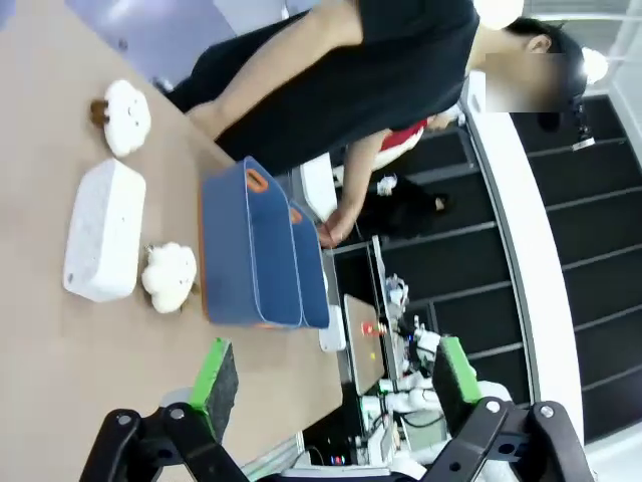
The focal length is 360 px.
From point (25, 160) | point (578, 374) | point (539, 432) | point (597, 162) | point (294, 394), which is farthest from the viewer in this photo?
point (597, 162)

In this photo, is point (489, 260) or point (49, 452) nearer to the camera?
point (49, 452)

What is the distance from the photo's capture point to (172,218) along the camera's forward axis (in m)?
0.503

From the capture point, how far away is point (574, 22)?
8.920ft

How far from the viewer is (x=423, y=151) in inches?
197.76

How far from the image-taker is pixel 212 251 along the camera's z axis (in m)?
0.550

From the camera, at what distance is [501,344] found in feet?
13.041

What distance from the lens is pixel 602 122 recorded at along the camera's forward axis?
12.337 ft

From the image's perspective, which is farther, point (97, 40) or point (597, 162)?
point (597, 162)

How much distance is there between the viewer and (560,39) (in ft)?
2.019

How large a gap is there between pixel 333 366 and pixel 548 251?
3.773 metres

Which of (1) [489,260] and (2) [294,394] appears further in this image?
(1) [489,260]

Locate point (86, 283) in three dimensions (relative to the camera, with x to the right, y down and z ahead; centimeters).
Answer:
(-21.3, 3.4, 28.3)

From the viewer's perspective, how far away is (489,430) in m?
0.080

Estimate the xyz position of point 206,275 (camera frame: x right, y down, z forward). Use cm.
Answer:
(-17.8, 4.5, 54.6)

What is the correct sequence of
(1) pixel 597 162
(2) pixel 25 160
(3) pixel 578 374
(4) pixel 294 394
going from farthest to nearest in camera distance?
(1) pixel 597 162 > (3) pixel 578 374 > (4) pixel 294 394 > (2) pixel 25 160

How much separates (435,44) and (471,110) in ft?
15.134

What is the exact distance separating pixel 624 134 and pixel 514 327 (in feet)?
10.321

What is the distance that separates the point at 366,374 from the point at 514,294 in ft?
8.946

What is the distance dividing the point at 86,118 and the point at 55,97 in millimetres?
54

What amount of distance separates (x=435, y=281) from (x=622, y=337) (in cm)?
255.2

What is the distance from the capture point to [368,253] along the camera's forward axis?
4.799 meters

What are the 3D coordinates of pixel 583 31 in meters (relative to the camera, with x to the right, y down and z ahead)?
(2.937, -2.401, 2.769)
